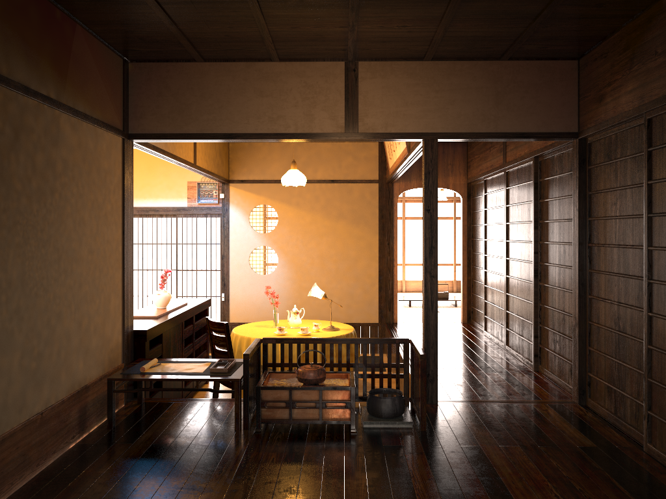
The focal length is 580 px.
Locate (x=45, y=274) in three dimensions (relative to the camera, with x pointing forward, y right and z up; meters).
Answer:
(3.20, -1.60, -0.23)

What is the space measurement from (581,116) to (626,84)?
0.70 metres

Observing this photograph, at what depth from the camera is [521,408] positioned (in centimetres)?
424

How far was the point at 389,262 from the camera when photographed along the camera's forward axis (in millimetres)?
8239

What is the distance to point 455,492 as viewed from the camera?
287 cm

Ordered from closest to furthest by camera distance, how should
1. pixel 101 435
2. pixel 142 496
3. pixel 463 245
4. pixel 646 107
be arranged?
pixel 142 496 < pixel 646 107 < pixel 101 435 < pixel 463 245

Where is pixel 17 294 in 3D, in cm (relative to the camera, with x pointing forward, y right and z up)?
(293, -160, -31)

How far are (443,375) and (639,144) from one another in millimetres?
2625

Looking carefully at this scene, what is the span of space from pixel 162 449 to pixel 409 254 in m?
13.6

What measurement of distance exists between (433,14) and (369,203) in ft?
16.0

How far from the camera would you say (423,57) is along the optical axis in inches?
170

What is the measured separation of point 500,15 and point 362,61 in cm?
119

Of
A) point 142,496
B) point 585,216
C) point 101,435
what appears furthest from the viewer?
point 585,216

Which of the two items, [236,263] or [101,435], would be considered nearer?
[101,435]

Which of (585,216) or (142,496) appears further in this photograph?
(585,216)

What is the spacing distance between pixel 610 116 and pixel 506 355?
305 cm

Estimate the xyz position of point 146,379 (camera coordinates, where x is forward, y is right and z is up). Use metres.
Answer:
(3.78, -1.23, -0.96)

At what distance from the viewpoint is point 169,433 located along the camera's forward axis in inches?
146

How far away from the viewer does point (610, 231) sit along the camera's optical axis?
3.97 metres

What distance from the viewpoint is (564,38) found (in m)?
3.88

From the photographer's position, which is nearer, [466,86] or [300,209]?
[466,86]

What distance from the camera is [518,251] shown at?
5.90m

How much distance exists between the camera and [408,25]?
12.0 feet
